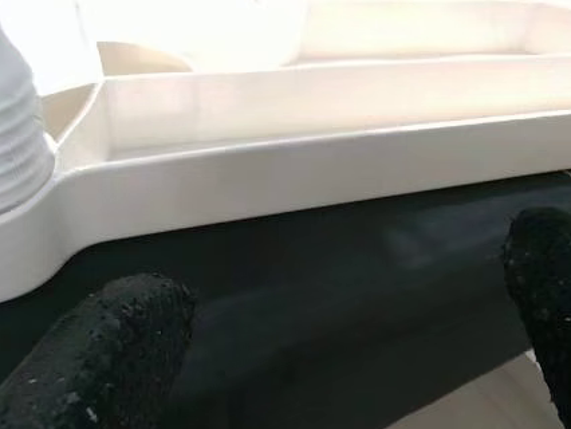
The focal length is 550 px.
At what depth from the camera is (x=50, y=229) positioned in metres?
0.172

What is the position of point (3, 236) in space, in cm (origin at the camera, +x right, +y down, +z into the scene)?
(-7.9, 0.6, 15.7)

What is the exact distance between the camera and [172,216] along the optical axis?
0.655 ft

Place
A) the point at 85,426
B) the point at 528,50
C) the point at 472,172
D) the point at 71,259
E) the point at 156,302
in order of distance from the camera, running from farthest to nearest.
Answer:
the point at 528,50 > the point at 472,172 > the point at 71,259 > the point at 156,302 > the point at 85,426

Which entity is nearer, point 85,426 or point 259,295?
point 85,426

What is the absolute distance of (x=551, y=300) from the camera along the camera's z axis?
79mm

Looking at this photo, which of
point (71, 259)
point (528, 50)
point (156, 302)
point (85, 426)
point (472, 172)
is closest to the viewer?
point (85, 426)

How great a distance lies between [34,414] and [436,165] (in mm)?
203

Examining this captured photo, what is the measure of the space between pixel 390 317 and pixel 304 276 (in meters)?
0.039

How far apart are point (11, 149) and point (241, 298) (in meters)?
0.086

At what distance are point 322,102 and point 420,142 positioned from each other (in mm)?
46

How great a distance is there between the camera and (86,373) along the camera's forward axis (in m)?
0.067

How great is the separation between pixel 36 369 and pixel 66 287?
0.121 m

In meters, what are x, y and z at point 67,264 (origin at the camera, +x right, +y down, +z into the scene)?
(-0.073, 0.017, 0.187)

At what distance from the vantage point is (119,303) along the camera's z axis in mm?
81

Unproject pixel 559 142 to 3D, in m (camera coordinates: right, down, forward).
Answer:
(0.132, -0.035, 0.257)

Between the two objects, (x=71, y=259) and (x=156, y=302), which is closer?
(x=156, y=302)

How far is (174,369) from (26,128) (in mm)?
86

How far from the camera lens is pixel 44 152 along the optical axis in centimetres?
15.9

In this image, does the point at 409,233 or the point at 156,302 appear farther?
the point at 409,233

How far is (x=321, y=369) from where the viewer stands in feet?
0.671

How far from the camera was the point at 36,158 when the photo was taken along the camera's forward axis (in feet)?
0.505

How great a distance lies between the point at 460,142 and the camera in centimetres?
23.0
